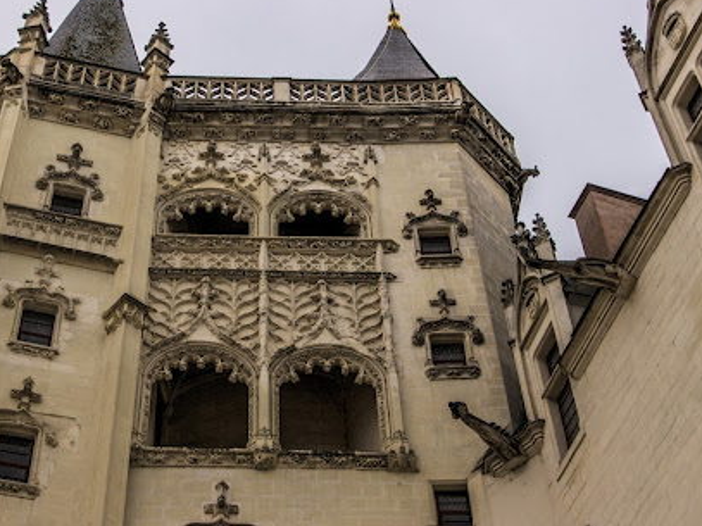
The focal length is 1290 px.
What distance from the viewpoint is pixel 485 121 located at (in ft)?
92.0

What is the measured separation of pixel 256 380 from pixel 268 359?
0.50 m

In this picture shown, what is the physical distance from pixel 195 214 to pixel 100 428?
7.07 metres

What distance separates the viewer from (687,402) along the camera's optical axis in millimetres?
15086

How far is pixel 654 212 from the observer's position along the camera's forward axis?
16.6 meters

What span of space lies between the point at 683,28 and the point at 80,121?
12847 mm

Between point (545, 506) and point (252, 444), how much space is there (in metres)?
4.67

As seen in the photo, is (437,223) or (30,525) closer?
(30,525)

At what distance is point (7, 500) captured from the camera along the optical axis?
18.2 metres

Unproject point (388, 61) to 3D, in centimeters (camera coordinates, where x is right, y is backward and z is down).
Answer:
(93, -3187, -496)

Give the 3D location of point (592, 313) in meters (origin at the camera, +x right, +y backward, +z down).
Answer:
(3.22, -17.48, 0.67)

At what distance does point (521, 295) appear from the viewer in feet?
66.6

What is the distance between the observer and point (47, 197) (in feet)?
78.0

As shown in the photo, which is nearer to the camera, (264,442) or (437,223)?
(264,442)

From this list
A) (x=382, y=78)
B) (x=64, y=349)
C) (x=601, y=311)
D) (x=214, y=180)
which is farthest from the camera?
(x=382, y=78)

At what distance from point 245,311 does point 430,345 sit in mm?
3230

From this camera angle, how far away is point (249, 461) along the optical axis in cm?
1987

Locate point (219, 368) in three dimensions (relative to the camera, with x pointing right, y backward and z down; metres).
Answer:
(-2.17, -21.35, 1.75)

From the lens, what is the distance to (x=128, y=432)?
19.6m

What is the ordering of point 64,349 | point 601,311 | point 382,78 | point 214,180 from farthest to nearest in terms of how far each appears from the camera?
point 382,78, point 214,180, point 64,349, point 601,311

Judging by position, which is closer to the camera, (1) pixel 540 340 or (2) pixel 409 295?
(1) pixel 540 340

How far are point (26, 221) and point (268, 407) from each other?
5.92m

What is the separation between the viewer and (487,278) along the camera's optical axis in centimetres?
2336
